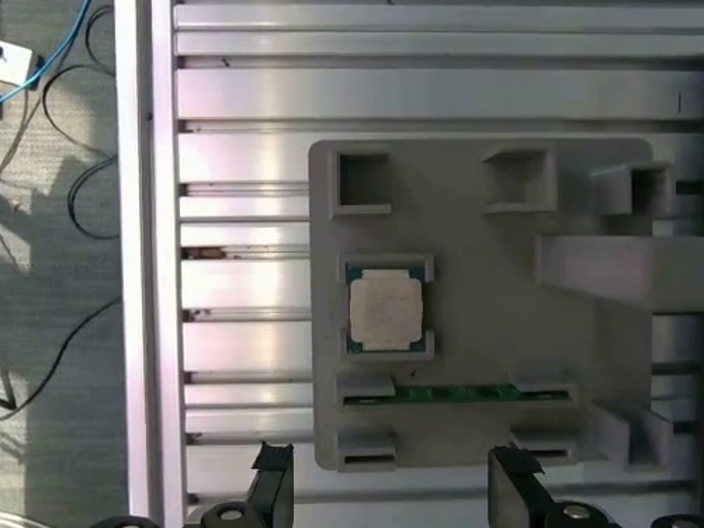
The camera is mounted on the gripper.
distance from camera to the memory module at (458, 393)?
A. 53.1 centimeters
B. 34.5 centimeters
B. 34.5 centimeters

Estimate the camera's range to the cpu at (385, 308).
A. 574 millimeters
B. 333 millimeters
B. 333 millimeters

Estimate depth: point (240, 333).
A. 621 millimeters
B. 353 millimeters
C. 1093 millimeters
B. 353 millimeters

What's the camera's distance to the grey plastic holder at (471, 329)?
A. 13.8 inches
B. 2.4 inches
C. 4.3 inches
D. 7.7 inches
A. 13.8 inches

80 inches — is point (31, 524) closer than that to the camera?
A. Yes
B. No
A. Yes

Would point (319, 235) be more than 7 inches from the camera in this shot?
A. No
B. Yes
B. Yes

